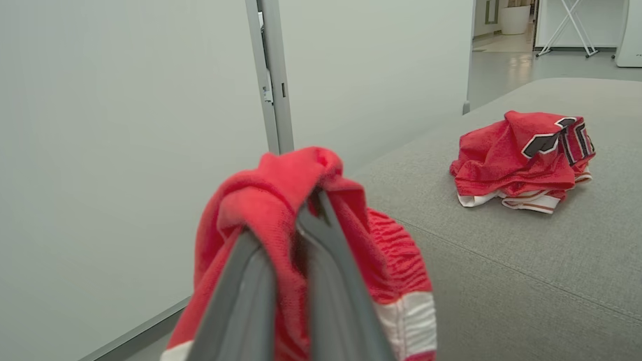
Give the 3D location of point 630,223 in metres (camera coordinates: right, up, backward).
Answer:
(0.383, -0.052, -0.456)

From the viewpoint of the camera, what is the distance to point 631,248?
16.63 inches

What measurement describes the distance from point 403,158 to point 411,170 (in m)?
0.062

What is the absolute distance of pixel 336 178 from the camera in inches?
3.95

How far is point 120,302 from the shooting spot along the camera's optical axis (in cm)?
65.6

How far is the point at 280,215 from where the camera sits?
0.079 m

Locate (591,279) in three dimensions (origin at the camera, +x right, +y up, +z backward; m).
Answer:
(0.297, -0.109, -0.407)

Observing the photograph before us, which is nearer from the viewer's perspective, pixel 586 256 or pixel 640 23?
pixel 586 256

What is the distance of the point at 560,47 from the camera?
10.493 ft

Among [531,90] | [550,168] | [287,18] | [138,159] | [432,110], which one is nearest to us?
[550,168]

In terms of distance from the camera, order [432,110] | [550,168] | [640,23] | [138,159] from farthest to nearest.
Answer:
[640,23]
[432,110]
[138,159]
[550,168]

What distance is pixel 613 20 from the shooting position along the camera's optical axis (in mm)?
2797

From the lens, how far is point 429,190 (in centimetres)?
57.7

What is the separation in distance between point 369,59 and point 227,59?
46.3 centimetres

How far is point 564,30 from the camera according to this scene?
10.187 feet

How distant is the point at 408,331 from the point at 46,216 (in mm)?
641

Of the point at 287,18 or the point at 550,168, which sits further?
the point at 287,18

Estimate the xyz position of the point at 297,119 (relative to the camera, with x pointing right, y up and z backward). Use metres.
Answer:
(-0.058, 0.156, -0.862)

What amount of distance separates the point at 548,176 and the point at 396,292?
452 millimetres

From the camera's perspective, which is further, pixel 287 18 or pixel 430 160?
pixel 287 18

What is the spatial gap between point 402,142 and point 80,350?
1.063 metres

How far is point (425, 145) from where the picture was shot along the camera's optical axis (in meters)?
0.730

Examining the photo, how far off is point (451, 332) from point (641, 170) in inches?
15.42
